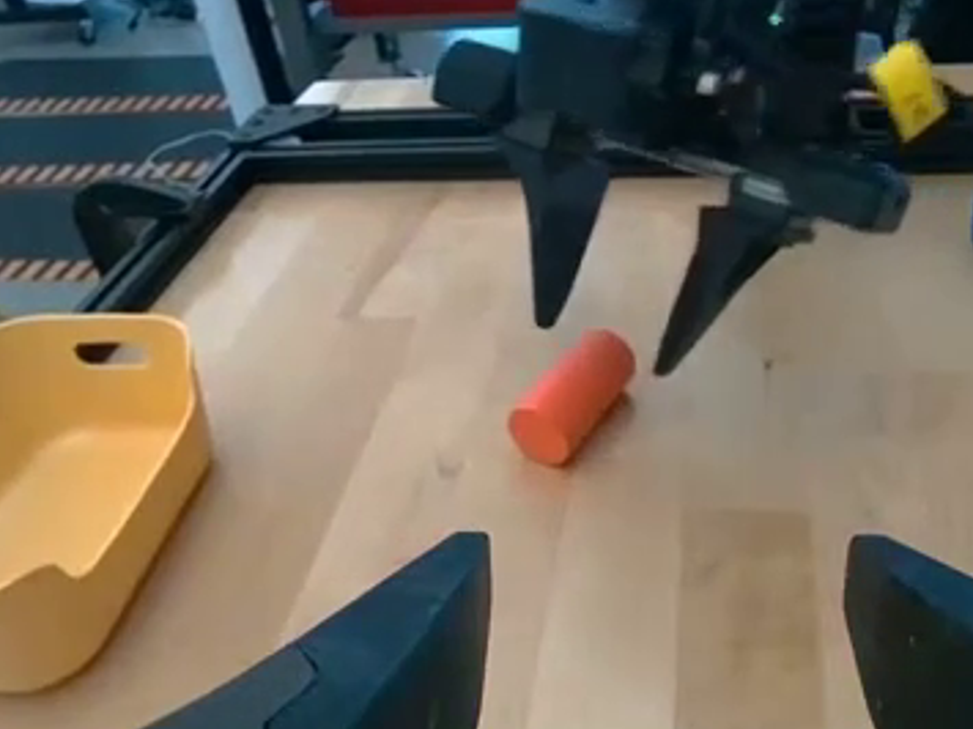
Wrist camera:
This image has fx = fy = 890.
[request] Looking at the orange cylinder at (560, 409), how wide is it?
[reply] 1.2 in.
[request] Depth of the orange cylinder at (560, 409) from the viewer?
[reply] 14.1 in.
